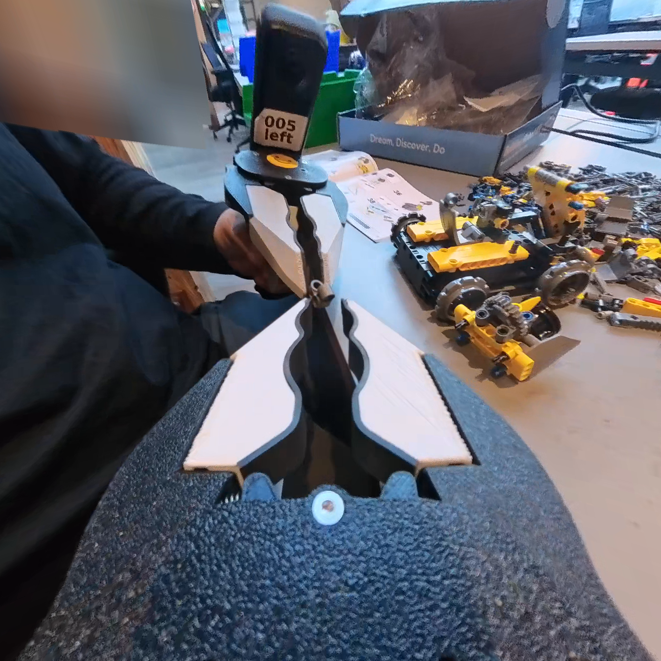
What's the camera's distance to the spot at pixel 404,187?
approximately 15.9 in

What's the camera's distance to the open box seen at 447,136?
approximately 16.7 in

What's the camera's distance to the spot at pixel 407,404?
approximately 3.1 in

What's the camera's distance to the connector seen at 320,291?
approximately 5.8 in

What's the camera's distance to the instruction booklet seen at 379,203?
approximately 15.0 in

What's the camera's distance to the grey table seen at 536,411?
approximately 6.6 in

